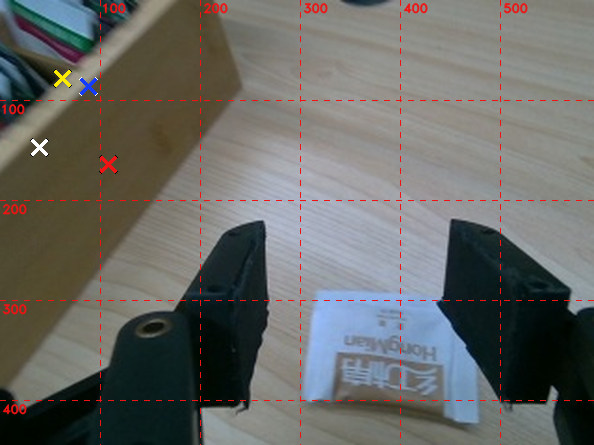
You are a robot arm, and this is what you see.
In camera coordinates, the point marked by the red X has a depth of 19 cm.
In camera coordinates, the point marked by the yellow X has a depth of 18 cm.
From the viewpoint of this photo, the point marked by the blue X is 17 cm away.
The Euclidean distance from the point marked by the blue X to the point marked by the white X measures 3 cm.
